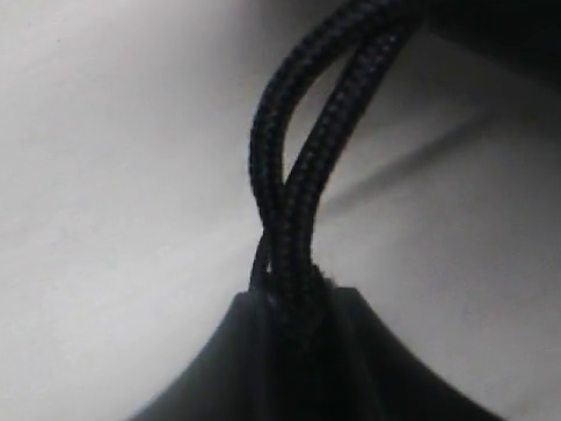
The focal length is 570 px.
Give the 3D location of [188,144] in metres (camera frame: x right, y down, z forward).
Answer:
(-0.046, -0.033, 0.286)

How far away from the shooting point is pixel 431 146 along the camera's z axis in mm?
279

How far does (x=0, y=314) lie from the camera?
0.276 metres

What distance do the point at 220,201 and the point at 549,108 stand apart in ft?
0.553

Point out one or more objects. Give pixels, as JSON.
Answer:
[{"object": "cord", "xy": [299, 164]}]

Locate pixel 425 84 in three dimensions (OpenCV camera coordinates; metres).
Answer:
(0.073, -0.063, 0.285)

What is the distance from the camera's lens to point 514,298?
26.6cm

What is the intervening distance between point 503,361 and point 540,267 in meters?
0.047

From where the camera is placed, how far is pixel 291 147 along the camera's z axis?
10.99 inches

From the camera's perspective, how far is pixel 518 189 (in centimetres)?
27.4

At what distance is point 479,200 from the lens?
0.274 meters

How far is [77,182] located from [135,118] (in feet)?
0.139

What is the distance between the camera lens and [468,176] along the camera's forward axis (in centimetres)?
27.6

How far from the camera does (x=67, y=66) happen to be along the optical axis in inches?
11.60

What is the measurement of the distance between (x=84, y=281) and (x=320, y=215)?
0.117 meters
